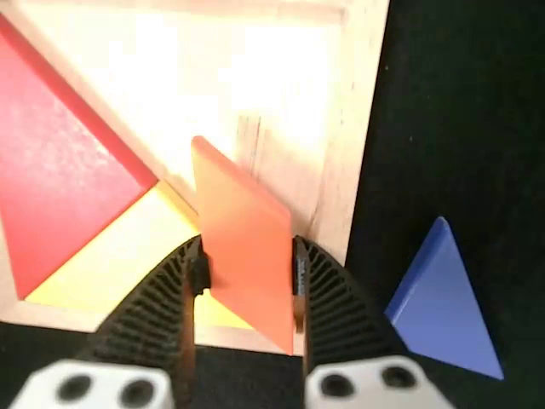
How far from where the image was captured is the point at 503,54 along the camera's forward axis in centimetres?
10.9

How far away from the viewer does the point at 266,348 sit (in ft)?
0.503

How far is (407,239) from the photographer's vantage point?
0.132 metres

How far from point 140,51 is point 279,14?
0.137ft

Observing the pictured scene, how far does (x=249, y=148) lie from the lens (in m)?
0.123

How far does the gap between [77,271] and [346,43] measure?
0.120m

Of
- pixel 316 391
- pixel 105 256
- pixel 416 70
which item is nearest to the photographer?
pixel 316 391

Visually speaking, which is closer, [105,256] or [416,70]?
[416,70]

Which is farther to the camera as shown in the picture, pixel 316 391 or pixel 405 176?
pixel 405 176

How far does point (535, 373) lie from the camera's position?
150 millimetres

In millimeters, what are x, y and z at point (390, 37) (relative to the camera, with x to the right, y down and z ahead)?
(35, -45, 110)

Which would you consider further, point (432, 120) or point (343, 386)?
point (432, 120)

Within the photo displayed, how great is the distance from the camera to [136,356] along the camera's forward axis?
82mm

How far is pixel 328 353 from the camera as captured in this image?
0.083 meters

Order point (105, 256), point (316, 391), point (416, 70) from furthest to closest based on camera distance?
point (105, 256)
point (416, 70)
point (316, 391)

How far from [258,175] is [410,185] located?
49 millimetres

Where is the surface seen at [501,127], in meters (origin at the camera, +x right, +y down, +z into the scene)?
(0.070, -0.021, 0.117)

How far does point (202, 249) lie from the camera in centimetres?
12.6

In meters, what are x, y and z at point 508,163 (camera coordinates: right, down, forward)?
(0.075, -0.011, 0.121)

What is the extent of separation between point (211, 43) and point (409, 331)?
0.384 feet

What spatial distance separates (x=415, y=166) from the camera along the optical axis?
123mm

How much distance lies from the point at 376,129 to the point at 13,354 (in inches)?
6.66

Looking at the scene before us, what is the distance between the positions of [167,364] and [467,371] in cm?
12.7
